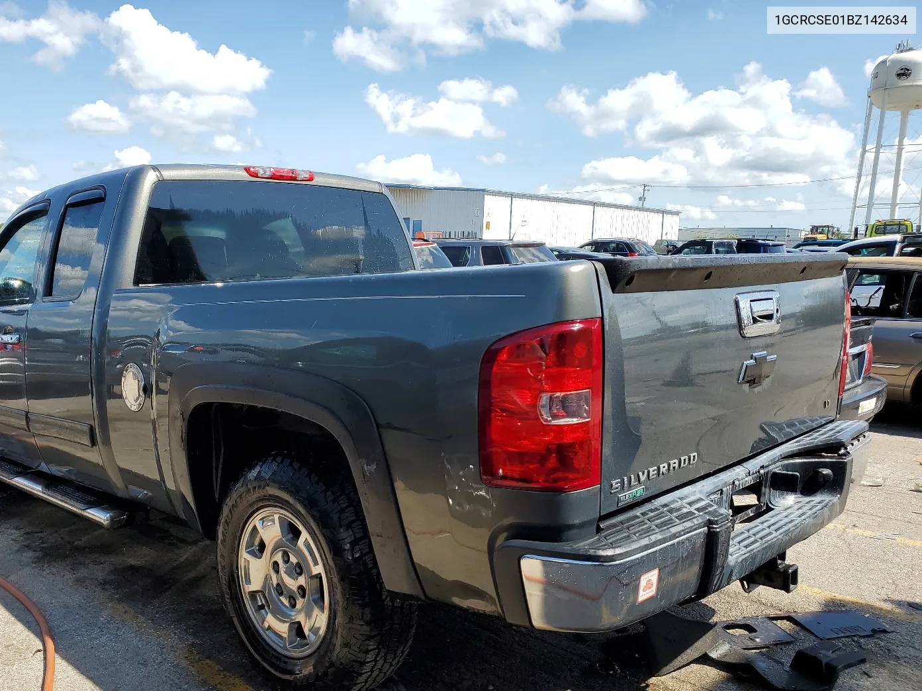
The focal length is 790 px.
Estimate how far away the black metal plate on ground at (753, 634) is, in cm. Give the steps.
Edges: (720, 637), (784, 630)
Real span ≈ 27.8 cm
Span in the image = √((784 − 720)² + (637 − 630)²) = 64 px
Distance = focal length × real span / span in the image = 790 × 27.8 / 64 = 343.2 cm
